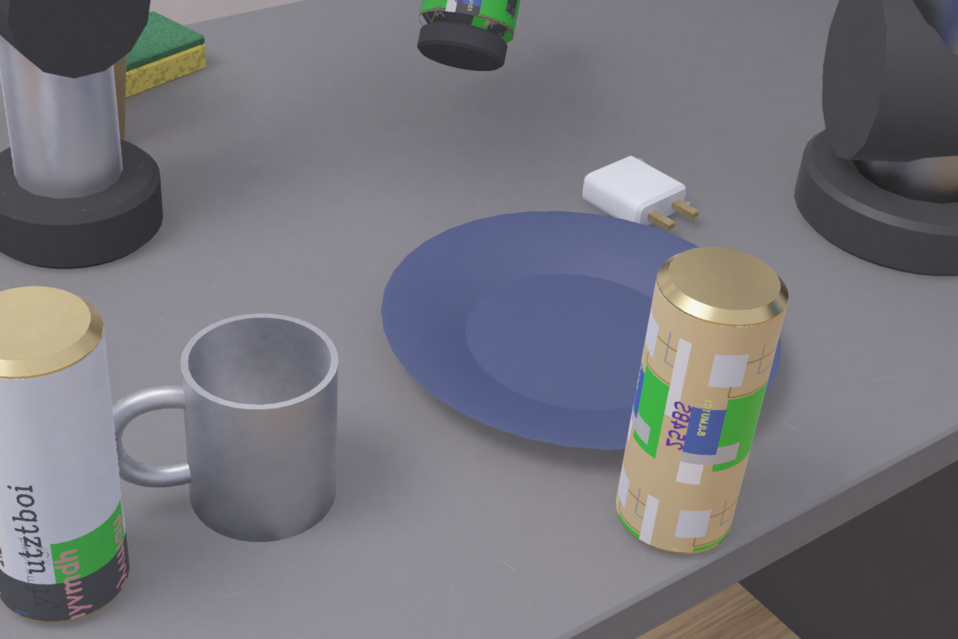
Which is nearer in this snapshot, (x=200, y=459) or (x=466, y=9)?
(x=200, y=459)

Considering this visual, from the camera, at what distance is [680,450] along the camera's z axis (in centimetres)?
56.9

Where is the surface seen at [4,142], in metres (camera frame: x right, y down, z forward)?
(-0.298, -0.111, 0.854)

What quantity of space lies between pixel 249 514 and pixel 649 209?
0.34 m

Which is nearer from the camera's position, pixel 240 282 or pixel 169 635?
pixel 169 635

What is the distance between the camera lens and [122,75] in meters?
0.84

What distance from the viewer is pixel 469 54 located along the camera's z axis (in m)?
0.86

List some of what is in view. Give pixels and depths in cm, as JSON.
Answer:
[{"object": "can", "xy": [698, 396], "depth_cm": 55.0}]

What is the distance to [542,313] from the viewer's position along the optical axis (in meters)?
0.74

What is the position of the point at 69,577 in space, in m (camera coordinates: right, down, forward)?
(-0.160, 0.101, 0.532)

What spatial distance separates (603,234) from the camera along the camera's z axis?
79.2 cm

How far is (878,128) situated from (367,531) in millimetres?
376

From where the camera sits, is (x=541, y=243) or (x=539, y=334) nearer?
(x=539, y=334)

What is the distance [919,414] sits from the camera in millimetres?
701

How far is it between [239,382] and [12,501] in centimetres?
13.5

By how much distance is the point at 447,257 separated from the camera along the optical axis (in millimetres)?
761

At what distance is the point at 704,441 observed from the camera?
563mm

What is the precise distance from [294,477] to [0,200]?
0.27m
